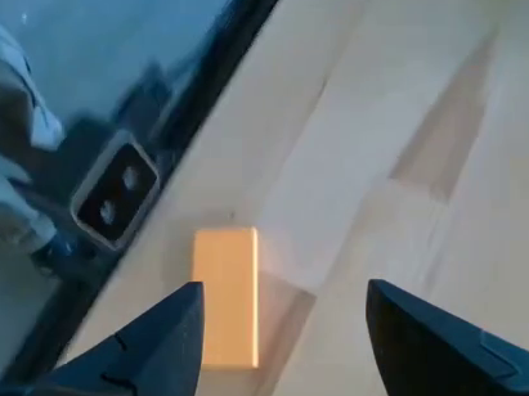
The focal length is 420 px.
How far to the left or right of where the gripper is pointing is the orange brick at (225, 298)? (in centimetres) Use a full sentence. The arm's lateral step to align the jaws with the orange brick at (225, 298) is 2.1 cm to the left.
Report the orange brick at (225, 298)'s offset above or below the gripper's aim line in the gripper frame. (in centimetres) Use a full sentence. The up/down move of the end effector in its own frame that lines it up with the orange brick at (225, 298) is 4.1 cm down.
